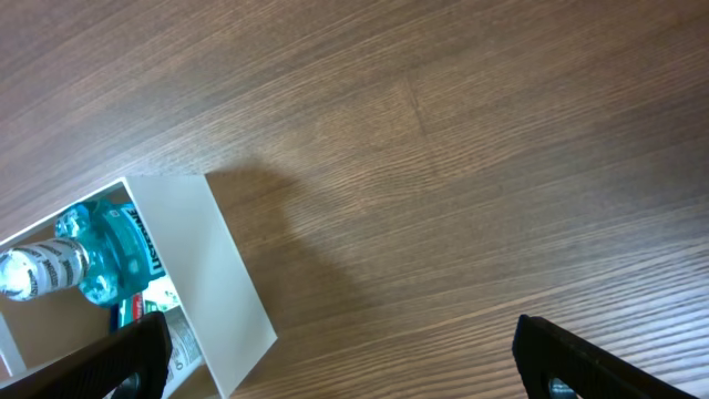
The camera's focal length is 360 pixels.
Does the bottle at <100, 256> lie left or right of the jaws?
left
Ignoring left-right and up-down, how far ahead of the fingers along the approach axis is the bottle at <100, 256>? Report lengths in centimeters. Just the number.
12.4
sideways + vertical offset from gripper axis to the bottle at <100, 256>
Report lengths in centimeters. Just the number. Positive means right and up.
[-16.6, -6.1]
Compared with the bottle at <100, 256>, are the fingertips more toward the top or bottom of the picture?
bottom
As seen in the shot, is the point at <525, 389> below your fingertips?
yes
